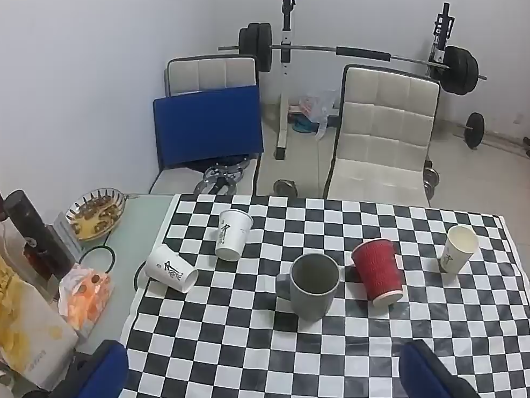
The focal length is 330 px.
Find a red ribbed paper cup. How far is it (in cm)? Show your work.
Location: (374, 257)
Edge pixels: (368, 239), (390, 304)
Apparent span = sqrt((390 - 368)**2 + (304 - 239)**2) = 69 px
Real span ~ 12.9 cm
Depth = focal length * real span / apparent span = 330 * 12.9 / 69 = 61.7 cm
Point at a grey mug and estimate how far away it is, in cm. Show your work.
Location: (311, 282)
Edge pixels: (292, 263), (331, 303)
Apparent span = sqrt((331 - 292)**2 + (303 - 263)**2) = 56 px
Real span ~ 9.5 cm
Depth = focal length * real span / apparent span = 330 * 9.5 / 56 = 56.0 cm
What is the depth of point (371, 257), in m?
0.594
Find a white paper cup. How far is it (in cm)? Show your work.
Location: (233, 224)
Edge pixels: (230, 261), (237, 209)
Apparent span = sqrt((237 - 230)**2 + (261 - 209)**2) = 52 px
Real span ~ 10.7 cm
Depth = focal length * real span / apparent span = 330 * 10.7 / 52 = 67.9 cm
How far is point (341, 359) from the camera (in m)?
0.547
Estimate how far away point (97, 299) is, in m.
0.598
